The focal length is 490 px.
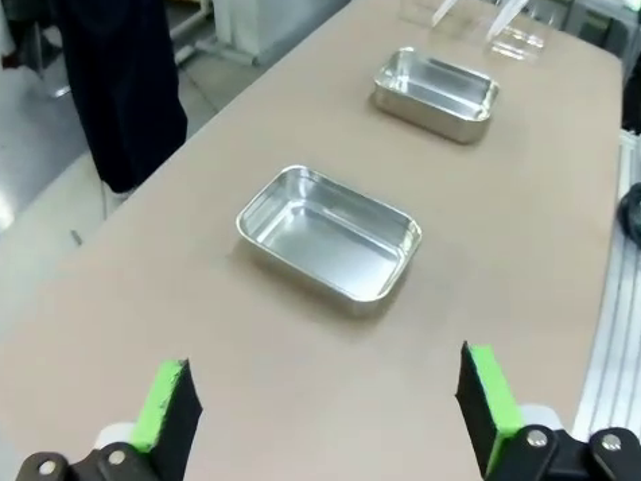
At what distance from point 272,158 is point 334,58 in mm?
275

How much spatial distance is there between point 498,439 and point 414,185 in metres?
0.57

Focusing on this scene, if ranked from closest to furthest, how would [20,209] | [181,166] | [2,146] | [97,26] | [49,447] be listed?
[49,447], [181,166], [97,26], [20,209], [2,146]

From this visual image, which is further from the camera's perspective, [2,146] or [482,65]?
[2,146]

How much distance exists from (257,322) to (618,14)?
4.884 ft

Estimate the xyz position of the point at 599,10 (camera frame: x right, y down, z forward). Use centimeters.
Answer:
(89.7, -72.5, 126.1)

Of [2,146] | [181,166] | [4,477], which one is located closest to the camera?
[181,166]

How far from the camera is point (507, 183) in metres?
0.66

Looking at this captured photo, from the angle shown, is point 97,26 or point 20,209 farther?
point 20,209

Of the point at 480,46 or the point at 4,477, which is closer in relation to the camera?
the point at 480,46

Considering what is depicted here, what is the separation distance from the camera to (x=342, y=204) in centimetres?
59.1

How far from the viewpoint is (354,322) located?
52.3 cm

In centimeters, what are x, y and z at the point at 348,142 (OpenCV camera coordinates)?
(4.0, -14.1, 69.2)

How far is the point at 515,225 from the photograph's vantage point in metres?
0.61

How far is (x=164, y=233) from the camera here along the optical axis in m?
0.58

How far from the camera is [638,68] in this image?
173.4 cm

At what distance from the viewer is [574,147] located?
719 mm

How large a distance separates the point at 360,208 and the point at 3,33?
208.7 centimetres

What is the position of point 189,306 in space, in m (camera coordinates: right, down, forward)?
(-0.145, 0.073, 0.524)

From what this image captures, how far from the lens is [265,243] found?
1.903ft

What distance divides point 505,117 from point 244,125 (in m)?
0.42

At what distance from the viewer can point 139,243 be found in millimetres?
572

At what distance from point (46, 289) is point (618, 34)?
7.009 feet
